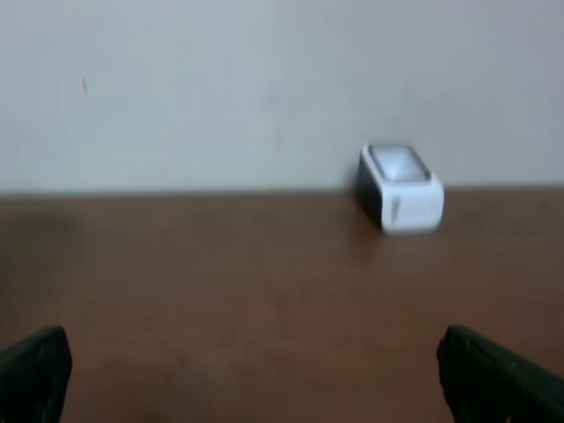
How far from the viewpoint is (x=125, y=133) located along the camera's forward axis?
1.903 feet

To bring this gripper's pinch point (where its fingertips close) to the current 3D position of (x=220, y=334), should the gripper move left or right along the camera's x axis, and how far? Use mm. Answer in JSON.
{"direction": "left", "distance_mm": 49}

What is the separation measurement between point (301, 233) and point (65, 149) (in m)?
0.40

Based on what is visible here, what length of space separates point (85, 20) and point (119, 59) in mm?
65

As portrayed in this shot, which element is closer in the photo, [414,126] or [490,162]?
[414,126]

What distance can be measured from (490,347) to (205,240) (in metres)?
0.44

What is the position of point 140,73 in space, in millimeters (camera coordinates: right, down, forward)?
(-209, -204, 546)

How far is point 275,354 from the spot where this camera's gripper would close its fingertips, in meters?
0.25

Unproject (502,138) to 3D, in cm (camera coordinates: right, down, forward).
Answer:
(36.2, -12.1, 65.7)

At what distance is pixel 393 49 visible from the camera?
0.58m

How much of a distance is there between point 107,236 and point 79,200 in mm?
142

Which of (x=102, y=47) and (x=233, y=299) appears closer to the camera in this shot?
(x=233, y=299)

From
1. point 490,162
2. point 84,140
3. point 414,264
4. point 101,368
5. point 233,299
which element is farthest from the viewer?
point 490,162

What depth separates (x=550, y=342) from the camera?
36.2 cm

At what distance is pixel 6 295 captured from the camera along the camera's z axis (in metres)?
0.38

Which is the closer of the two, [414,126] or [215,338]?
[215,338]

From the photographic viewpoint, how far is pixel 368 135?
2.062 feet

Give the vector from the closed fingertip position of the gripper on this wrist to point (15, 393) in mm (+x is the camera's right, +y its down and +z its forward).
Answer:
(-45, 3, -22)

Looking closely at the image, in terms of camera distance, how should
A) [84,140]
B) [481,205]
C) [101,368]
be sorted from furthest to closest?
[481,205] → [84,140] → [101,368]

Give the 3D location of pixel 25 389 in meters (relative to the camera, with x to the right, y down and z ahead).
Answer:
(-0.054, 0.038, 0.076)

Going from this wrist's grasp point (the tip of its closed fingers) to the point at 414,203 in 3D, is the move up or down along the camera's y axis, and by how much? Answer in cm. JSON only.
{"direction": "up", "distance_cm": 4.4}

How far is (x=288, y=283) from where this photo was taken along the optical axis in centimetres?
42.0

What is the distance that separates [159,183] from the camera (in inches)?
24.53

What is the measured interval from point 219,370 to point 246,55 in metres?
0.43

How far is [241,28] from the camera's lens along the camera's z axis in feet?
1.77

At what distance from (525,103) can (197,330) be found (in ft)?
2.02

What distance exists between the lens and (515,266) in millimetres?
472
